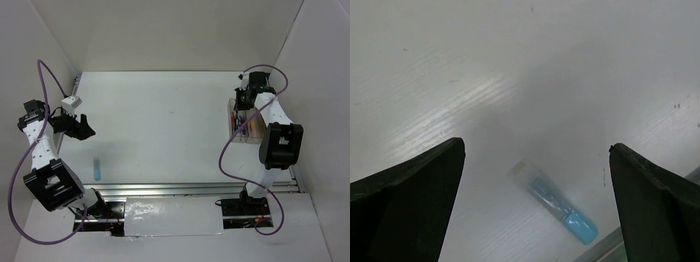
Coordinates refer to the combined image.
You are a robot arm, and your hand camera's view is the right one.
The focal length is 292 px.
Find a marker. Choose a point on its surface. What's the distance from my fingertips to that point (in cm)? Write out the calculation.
Where the fingertips would meet: pixel (535, 148), depth ≈ 14.9 cm
Marker: pixel (555, 203), depth ≈ 32.5 cm
Forward = object depth − fingertip depth = 32.5 − 14.9 = 17.6 cm
Right of the fingertips ≈ 1.5 cm
Down from the fingertips ≈ 8.1 cm
Total distance = √(forward² + right² + down²) = √(17.6² + 1.5² + 8.1²) = 19.4 cm
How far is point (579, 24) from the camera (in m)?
0.334
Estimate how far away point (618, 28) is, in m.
0.344
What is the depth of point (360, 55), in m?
0.287
